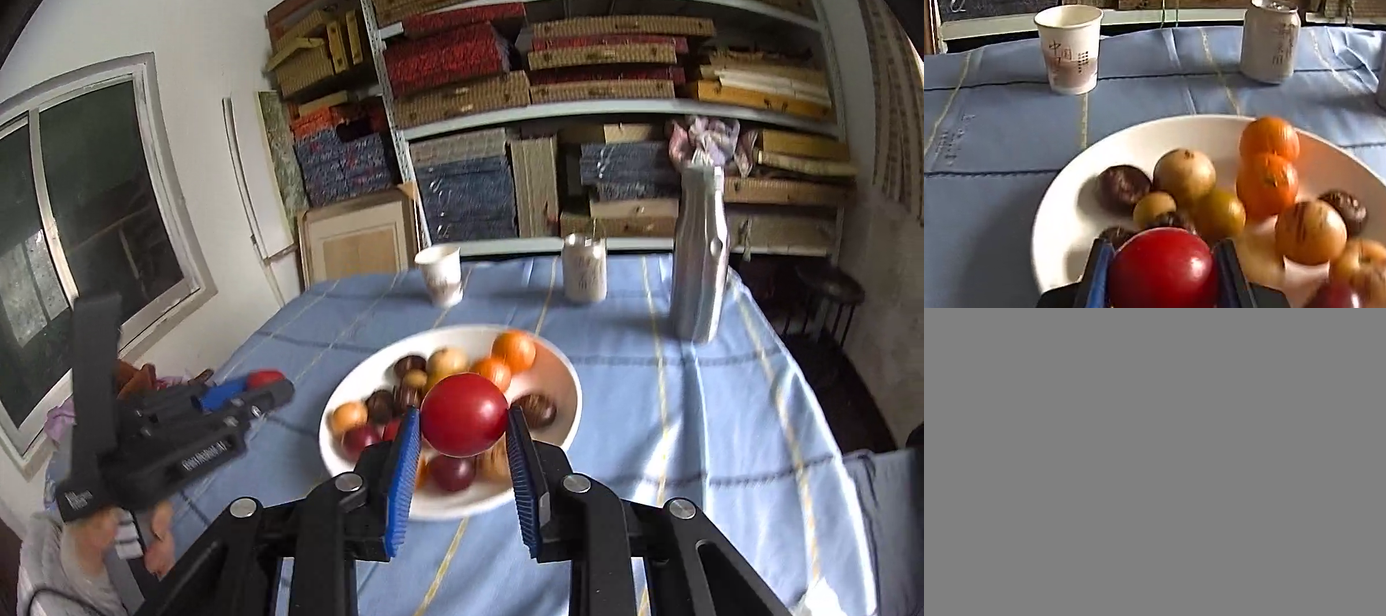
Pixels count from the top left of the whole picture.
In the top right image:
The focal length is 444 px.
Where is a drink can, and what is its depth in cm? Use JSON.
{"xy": [1271, 38], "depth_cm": 47.5}
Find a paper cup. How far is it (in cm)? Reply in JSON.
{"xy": [1068, 49], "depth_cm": 44.3}
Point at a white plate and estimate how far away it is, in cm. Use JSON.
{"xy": [1075, 196], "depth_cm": 31.0}
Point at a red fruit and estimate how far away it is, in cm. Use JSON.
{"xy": [1163, 283], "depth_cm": 10.5}
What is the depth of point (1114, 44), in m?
0.575
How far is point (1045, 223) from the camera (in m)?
0.271
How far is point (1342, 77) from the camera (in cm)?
53.7
